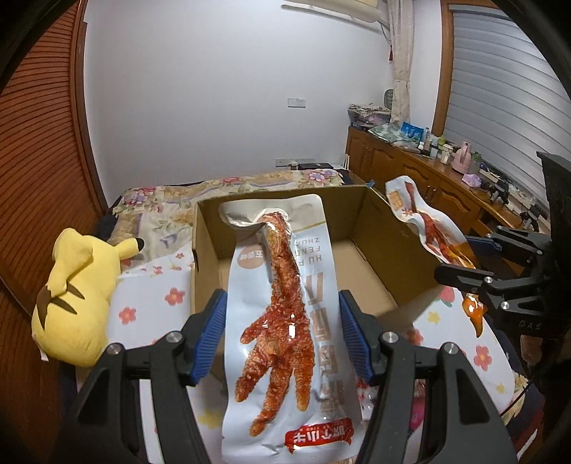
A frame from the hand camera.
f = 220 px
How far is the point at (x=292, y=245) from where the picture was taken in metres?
~0.129 m.

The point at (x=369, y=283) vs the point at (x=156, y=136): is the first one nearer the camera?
Yes.

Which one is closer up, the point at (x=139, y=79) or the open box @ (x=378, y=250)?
The open box @ (x=378, y=250).

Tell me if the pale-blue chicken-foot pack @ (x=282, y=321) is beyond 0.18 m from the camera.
No.

